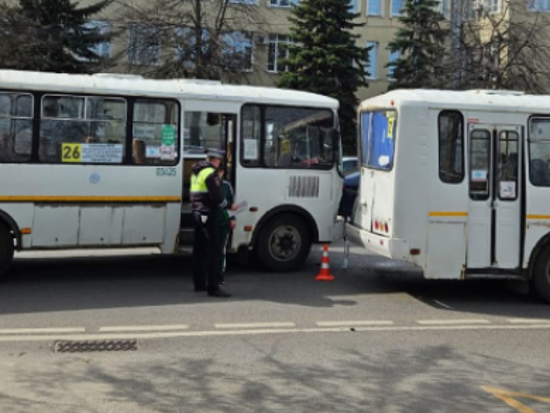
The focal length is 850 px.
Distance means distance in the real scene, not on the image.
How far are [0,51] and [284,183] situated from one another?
2132 cm

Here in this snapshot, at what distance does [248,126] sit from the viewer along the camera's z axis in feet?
43.5

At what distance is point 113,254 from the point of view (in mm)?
14997

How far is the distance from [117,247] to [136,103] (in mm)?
2103

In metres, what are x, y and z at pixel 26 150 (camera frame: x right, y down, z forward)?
(-3.43, -0.79, 11.89)

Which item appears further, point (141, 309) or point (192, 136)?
point (192, 136)

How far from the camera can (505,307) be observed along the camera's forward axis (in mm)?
11447

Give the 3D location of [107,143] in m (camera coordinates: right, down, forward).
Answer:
(-2.41, -0.93, 12.40)

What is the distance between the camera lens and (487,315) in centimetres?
1096

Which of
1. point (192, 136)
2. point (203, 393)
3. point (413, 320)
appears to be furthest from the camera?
point (192, 136)

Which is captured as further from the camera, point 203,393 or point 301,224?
point 301,224

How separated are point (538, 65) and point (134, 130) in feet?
96.8

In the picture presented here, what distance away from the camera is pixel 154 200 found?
12.6 metres

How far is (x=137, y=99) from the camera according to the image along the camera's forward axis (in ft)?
41.2

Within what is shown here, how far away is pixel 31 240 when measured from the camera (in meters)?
12.0

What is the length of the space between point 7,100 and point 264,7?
33.1m

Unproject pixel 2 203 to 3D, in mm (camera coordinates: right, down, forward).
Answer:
(-3687, -56, 11760)

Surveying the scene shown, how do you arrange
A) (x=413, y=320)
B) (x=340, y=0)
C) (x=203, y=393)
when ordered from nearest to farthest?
(x=203, y=393)
(x=413, y=320)
(x=340, y=0)

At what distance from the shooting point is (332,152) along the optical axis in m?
13.7

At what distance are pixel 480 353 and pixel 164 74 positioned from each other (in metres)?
25.9

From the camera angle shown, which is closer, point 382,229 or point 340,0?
point 382,229

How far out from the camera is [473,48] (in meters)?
36.3

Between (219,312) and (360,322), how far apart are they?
172 cm
